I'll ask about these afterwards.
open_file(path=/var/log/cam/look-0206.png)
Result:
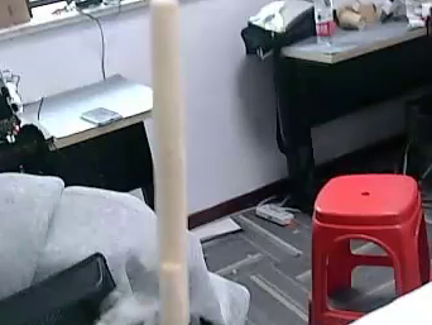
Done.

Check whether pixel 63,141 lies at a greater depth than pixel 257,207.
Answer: no
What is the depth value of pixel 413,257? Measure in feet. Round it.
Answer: around 5 feet
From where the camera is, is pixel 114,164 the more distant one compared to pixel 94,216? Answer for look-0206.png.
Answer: yes
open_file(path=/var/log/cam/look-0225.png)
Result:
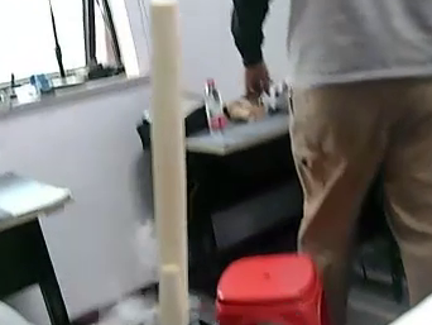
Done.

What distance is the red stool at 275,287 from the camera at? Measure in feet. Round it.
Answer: around 5 feet
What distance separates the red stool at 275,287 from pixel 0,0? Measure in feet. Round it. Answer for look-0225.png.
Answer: around 5 feet
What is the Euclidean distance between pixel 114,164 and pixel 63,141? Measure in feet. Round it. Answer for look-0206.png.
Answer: around 1 foot
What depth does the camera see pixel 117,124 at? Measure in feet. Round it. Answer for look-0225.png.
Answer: around 7 feet
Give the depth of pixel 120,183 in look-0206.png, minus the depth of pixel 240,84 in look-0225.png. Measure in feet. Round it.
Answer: -2 feet
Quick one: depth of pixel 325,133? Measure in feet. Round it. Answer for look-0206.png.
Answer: around 8 feet
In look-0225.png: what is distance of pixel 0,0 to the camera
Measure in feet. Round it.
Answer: around 7 feet
